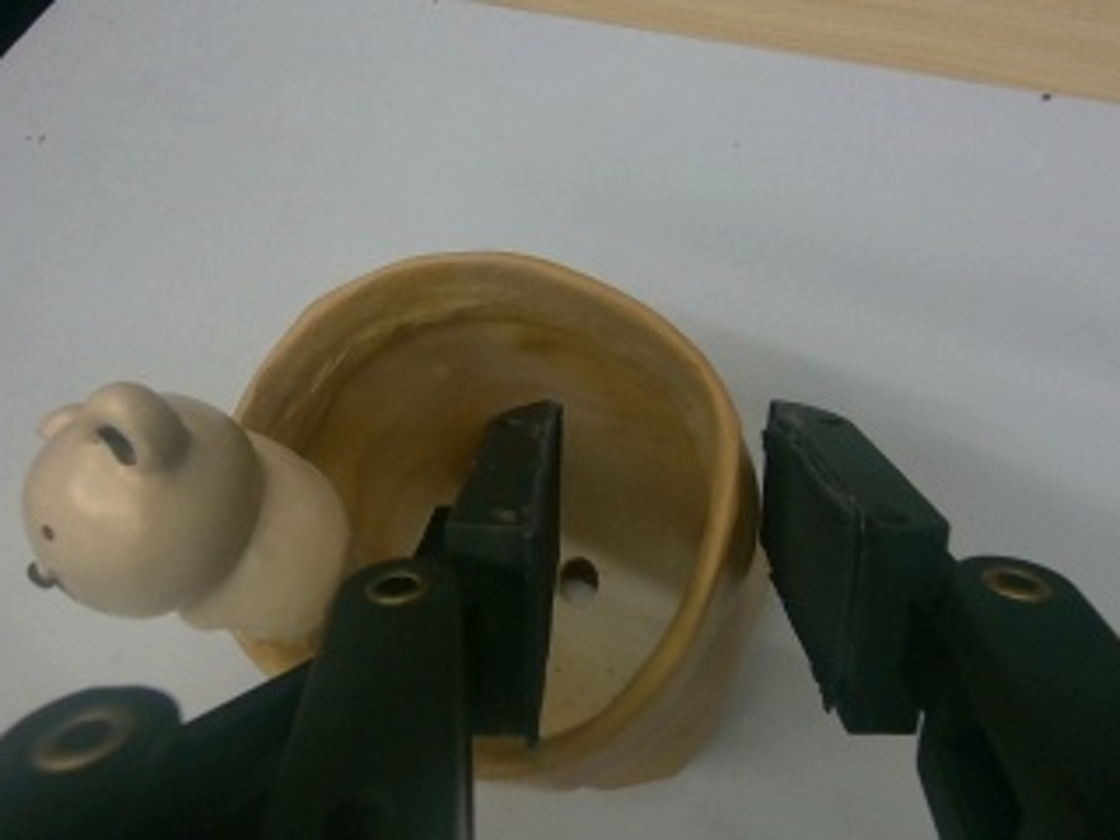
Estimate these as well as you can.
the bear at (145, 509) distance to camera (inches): 3.1
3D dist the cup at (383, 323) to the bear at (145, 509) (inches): 1.3
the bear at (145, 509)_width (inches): 0.9
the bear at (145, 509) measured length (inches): 1.4
